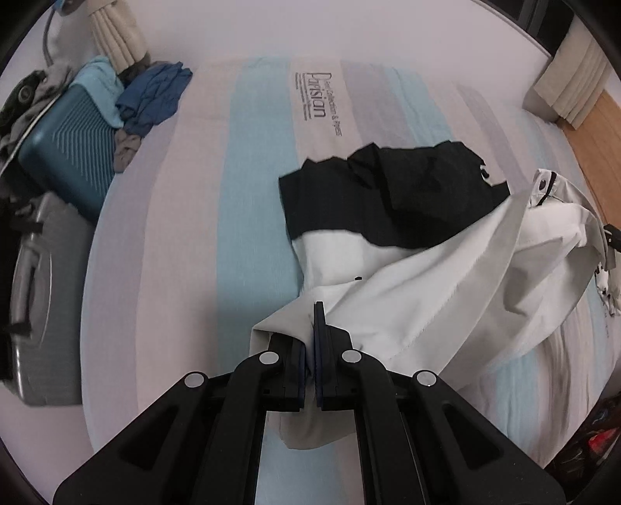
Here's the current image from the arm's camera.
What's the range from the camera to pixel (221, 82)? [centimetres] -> 49.0
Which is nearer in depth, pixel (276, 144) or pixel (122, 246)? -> pixel (122, 246)
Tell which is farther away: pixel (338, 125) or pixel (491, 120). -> pixel (491, 120)
